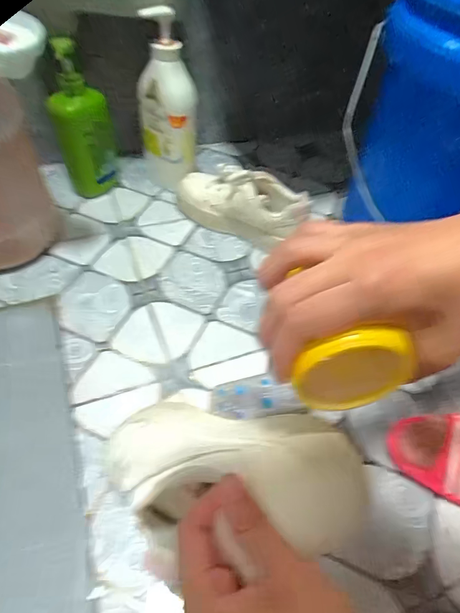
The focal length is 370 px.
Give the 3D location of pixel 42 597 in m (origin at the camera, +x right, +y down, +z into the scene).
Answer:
(-0.164, 0.254, 0.327)

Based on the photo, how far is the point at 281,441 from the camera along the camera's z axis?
0.768 feet

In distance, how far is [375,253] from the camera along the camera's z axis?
0.579 feet

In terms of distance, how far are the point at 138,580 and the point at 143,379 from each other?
8.12 inches

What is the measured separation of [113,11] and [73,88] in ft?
0.410

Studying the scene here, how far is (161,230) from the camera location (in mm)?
657

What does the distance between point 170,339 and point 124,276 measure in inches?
5.46

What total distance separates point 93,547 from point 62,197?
558mm

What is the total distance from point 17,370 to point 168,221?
0.347m

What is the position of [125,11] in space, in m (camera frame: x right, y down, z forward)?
(-0.148, -0.418, 0.531)

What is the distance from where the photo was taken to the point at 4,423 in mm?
419

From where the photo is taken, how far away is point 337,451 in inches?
8.85

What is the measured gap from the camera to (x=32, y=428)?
1.368 feet

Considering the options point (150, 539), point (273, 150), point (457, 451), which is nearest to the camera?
point (150, 539)

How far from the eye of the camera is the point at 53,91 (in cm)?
59.0

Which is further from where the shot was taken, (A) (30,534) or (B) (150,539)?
(A) (30,534)

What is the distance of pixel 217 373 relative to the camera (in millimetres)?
487

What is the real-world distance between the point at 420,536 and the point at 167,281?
0.446 meters

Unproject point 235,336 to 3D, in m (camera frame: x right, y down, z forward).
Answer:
(0.007, 0.042, 0.525)

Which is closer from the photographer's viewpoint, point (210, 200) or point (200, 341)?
point (200, 341)

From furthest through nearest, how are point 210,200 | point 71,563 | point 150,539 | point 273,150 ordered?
point 273,150
point 210,200
point 71,563
point 150,539

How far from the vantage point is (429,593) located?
0.352m

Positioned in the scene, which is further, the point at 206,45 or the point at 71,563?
the point at 206,45
